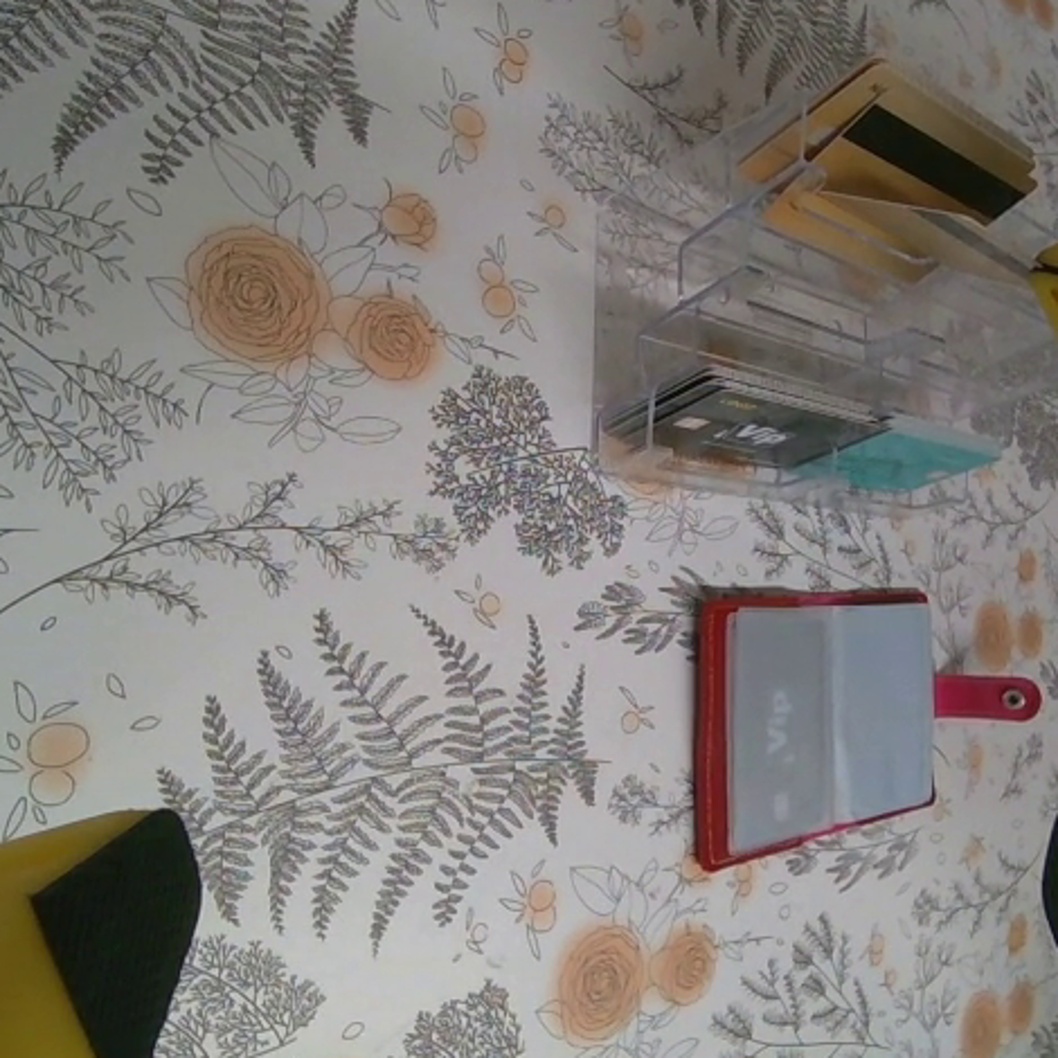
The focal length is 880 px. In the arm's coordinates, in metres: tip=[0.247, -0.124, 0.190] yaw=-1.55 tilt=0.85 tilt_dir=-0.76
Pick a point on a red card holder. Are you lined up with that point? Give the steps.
Red card holder: pixel (1007, 698)
Spot straight below the gripper: (199, 718)
Error right in the picture ≈ 0.362 m
Error up in the picture ≈ -0.016 m (measured parallel to the ground, though from here the point appears above the landing spot)
Picture right, in the arm's axes = (cos(yaw), sin(yaw)) = (cos(-1.55), sin(-1.55)) = (0.021, -1.000)
Picture up, in the arm's axes = (-sin(yaw), cos(yaw)) = (1.000, 0.021)
Move = error right × picture right + error up × picture up = 0.362 × (0.021, -1.000) + (-0.016) × (1.000, 0.021) = (-0.008, -0.362) m
Goal = tip + move = (0.247, -0.124) + (-0.008, -0.362) = (0.239, -0.486) m
Distance to move = √((-0.008)² + (-0.362)²) = 0.362 m
Lined up (within 0.02 m)? 0.362 ≥ 0.02, so no
